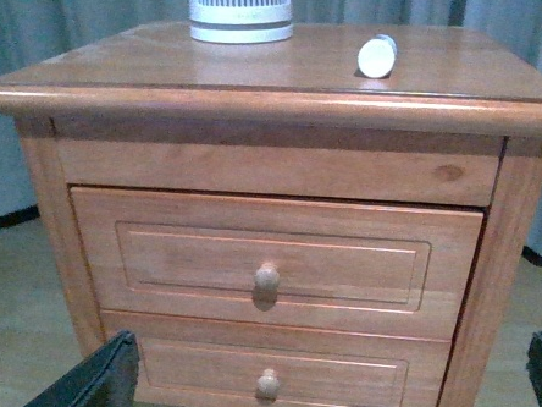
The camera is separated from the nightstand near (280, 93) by 37cm.
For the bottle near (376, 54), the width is 3cm.
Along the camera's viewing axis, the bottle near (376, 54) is 39cm out.
